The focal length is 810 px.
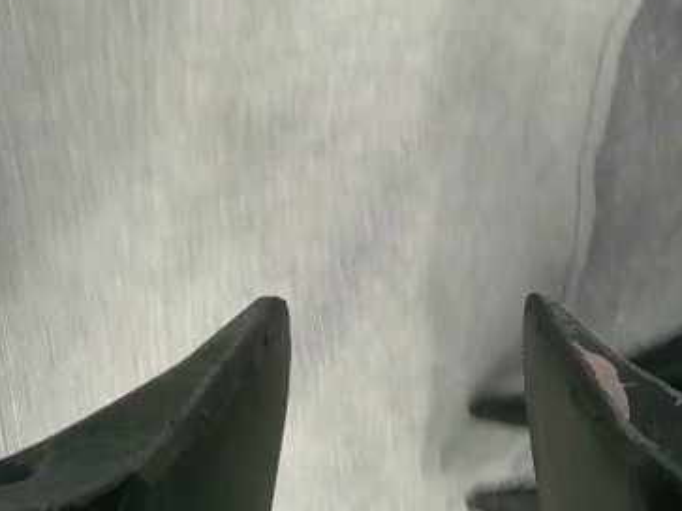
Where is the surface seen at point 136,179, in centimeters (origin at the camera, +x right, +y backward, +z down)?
(-4.7, -19.3, -1.8)

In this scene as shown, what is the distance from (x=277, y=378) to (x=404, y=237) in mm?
136

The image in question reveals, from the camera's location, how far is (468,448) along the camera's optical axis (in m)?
0.329

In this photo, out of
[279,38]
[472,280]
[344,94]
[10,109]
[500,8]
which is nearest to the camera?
[10,109]

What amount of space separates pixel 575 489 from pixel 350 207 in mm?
153

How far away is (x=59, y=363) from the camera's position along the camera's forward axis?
0.632 ft

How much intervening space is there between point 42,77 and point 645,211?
0.304 metres

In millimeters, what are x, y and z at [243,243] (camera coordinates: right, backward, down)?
(-25, -220, -3)

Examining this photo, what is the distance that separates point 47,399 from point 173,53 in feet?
0.277

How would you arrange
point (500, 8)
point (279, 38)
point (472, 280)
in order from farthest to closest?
point (472, 280) > point (500, 8) > point (279, 38)

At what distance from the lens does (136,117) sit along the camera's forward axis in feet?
0.618

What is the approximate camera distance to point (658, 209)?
40.0 centimetres

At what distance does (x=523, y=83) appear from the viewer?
0.948ft

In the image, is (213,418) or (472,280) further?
(472,280)

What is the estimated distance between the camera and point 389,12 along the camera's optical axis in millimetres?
234

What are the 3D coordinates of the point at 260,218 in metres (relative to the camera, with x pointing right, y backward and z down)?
(-0.021, -0.221, -0.010)

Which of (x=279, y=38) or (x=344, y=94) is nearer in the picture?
(x=279, y=38)

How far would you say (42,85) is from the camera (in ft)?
0.565

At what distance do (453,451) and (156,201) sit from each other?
6.91 inches

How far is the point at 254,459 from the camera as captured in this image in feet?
0.386

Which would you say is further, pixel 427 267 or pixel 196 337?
pixel 427 267

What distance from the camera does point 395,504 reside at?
30.1 cm
